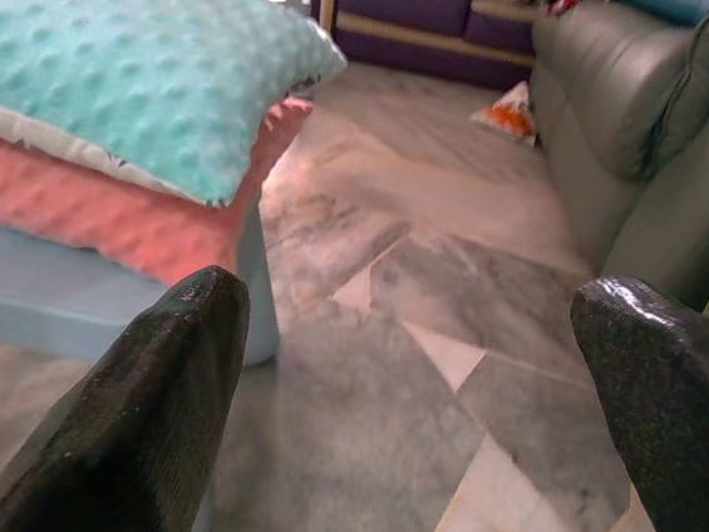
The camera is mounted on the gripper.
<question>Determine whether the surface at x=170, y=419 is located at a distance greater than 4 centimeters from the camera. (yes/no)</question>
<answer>yes</answer>
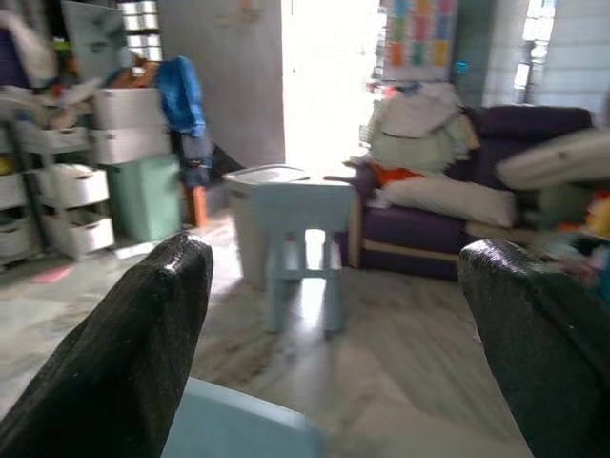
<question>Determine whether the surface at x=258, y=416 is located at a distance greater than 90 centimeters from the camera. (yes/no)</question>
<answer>no</answer>
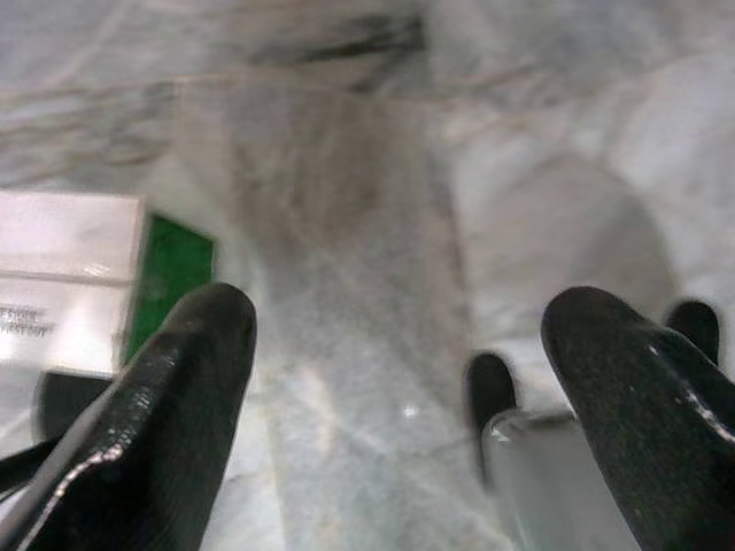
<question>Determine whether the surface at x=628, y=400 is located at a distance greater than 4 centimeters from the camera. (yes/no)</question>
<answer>yes</answer>
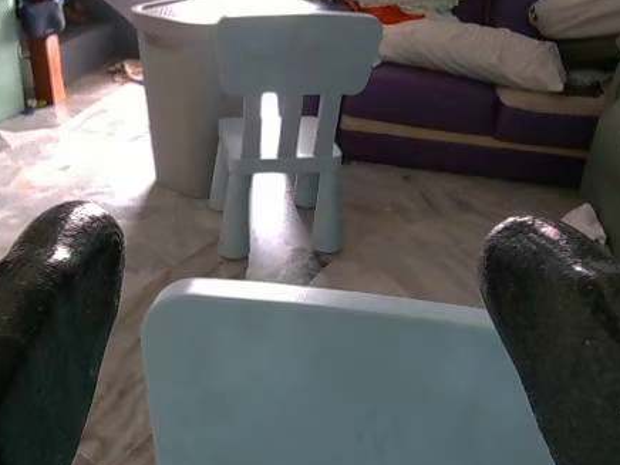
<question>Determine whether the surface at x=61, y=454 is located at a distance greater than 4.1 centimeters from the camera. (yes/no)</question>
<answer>yes</answer>
